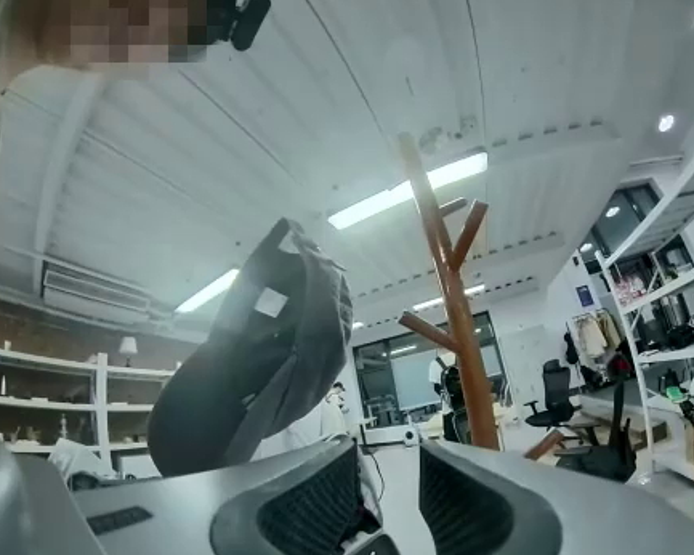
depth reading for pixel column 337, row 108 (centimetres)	144
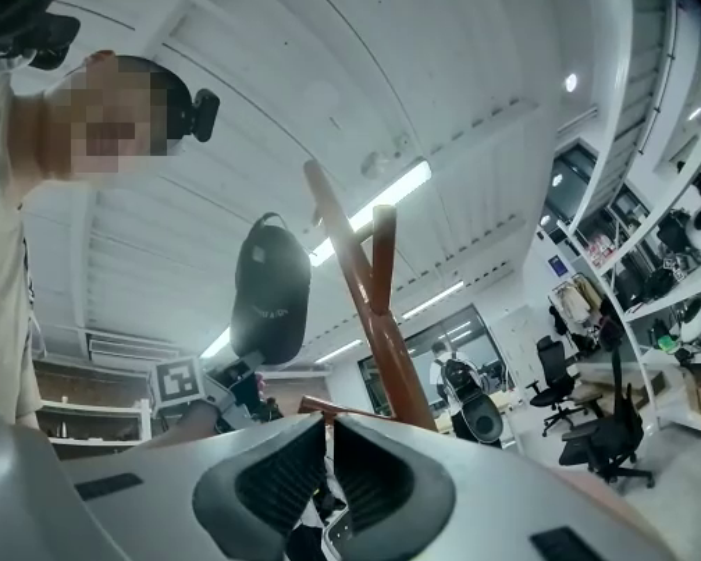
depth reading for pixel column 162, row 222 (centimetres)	129
